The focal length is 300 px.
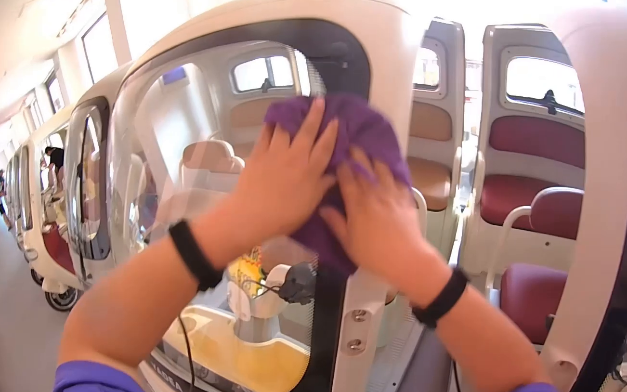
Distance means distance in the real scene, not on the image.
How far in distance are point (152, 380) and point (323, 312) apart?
0.578 meters

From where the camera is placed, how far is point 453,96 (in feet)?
4.602

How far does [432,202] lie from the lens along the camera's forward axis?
1397 mm

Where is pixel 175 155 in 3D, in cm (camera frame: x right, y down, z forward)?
(-115.2, -36.8, 228.3)

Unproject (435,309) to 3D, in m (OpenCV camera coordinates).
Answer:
(0.124, 0.112, 0.265)

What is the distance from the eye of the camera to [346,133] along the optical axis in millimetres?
326

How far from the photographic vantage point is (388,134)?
0.329 meters

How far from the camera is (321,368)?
39.1cm

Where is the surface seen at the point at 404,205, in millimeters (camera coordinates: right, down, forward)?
(99, 9, 314)

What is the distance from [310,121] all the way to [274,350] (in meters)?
0.602

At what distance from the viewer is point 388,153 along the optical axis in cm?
33.5

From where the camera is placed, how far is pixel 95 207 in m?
1.096

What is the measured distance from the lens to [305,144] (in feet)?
1.030

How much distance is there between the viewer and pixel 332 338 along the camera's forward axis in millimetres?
383
